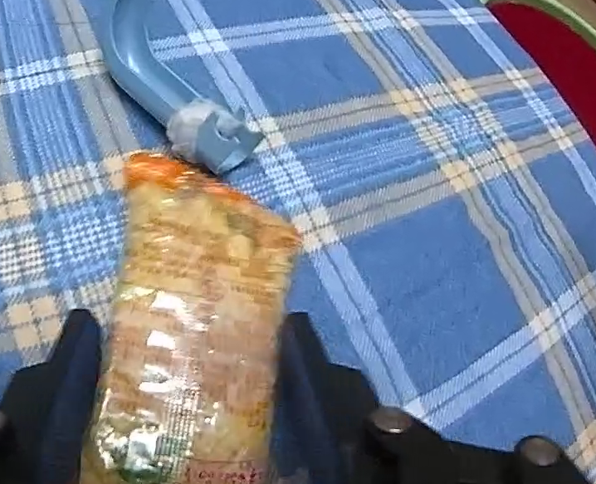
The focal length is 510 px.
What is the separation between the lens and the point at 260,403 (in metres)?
0.110

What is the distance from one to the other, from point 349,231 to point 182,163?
57 mm

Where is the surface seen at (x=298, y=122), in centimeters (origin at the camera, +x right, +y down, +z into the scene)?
(0.1, -4.2, 17.6)

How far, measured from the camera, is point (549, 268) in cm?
18.5

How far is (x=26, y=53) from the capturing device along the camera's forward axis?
0.153 m

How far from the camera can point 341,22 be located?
0.212 meters

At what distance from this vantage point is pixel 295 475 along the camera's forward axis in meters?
0.124

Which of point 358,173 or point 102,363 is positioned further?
point 358,173

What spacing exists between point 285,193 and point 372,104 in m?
0.060

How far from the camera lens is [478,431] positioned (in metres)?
0.145

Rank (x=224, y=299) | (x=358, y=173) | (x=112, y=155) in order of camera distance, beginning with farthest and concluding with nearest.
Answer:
(x=358, y=173)
(x=112, y=155)
(x=224, y=299)

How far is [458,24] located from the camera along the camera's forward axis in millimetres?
247

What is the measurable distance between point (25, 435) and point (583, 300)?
0.648 feet

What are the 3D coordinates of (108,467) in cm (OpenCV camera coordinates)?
(-3.6, 4.6, 9.1)

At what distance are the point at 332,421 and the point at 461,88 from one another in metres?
0.180

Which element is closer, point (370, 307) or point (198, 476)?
point (198, 476)

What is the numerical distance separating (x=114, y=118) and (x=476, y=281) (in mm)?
133

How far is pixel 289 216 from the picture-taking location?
0.158 m

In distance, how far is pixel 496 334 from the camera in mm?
163

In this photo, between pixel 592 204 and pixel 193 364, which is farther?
pixel 592 204

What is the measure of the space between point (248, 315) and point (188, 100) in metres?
0.075

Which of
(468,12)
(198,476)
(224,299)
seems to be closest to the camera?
(198,476)

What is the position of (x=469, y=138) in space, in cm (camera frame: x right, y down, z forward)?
(7.3, -4.1, 20.3)
